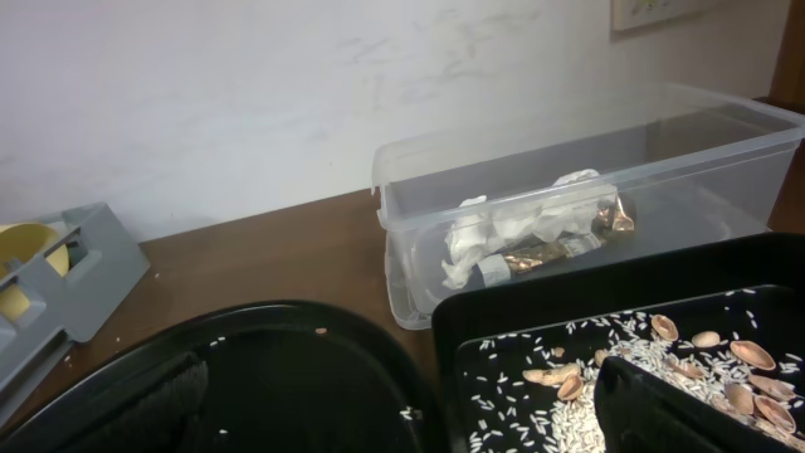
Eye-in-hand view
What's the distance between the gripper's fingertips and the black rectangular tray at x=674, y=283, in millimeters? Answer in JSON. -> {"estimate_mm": 291}
